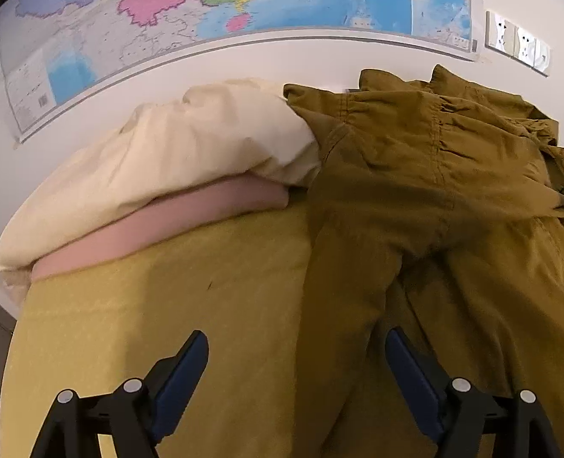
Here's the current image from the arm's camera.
Q1. Along the viewing direction, how far away is the jacket seen at 442,208?
A1. 140 mm

Q2. Which is at a greater distance from the camera, the bed seen at 159,310 or point 255,453?
A2. The bed seen at 159,310

Q3. Is the distance from the camera to point 329,248 smaller than the distance from the camera to point 284,109? (yes/no)
A3. Yes

Q4. Of point 474,134 and point 295,447, which has the smaller depth?
A4. Point 295,447

